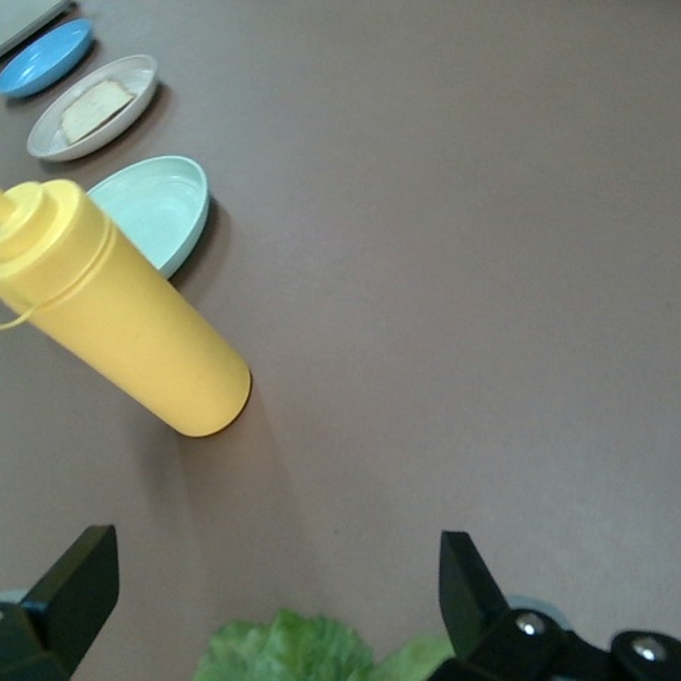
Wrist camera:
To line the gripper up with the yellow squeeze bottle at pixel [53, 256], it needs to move 10.3 centimetres to the left.
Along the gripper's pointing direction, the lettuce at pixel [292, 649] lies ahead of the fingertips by 7.2 centimetres.
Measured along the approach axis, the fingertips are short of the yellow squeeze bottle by 8.2 centimetres.
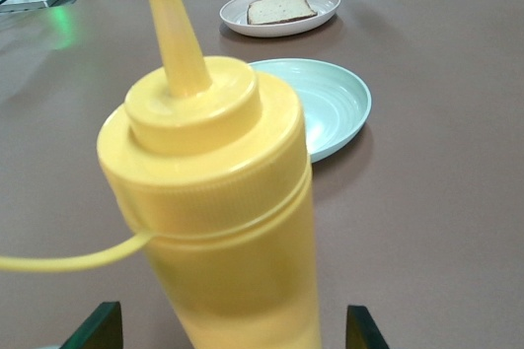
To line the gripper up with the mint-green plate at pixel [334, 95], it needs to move 8.9 centimetres to the right.
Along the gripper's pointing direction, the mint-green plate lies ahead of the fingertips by 25.7 centimetres.
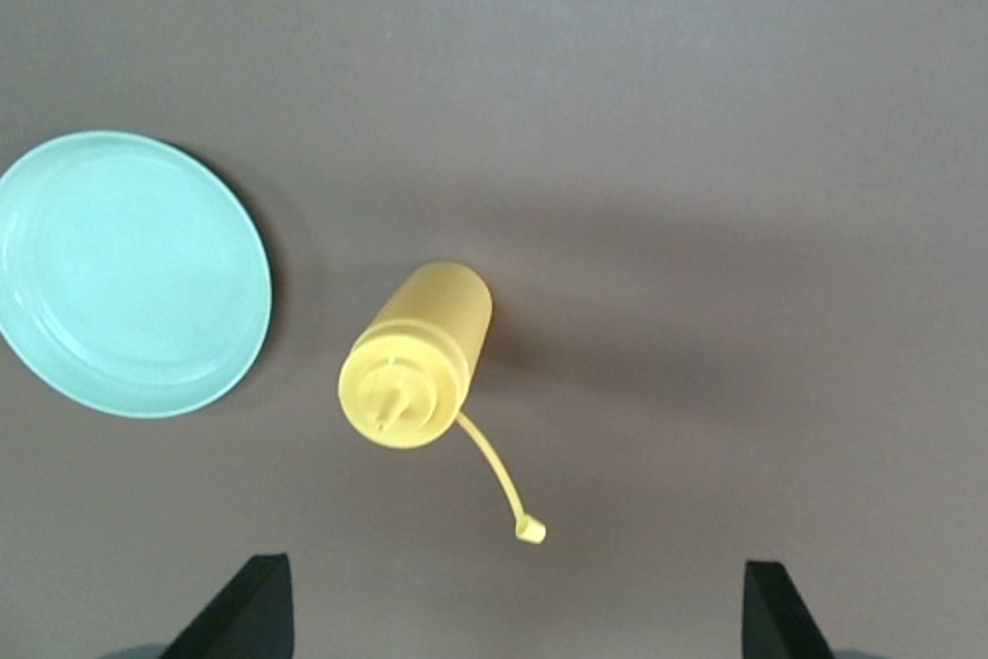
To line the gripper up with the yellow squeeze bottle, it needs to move 7.0 centimetres to the left.
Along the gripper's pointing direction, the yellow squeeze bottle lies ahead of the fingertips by 21.3 centimetres.
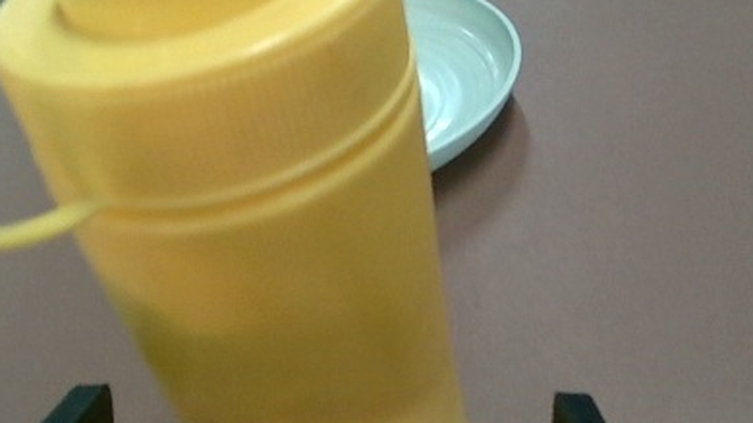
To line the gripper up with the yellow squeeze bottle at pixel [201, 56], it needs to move 1.3 centimetres to the left.
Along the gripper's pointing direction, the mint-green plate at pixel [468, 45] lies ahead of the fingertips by 23.8 centimetres.
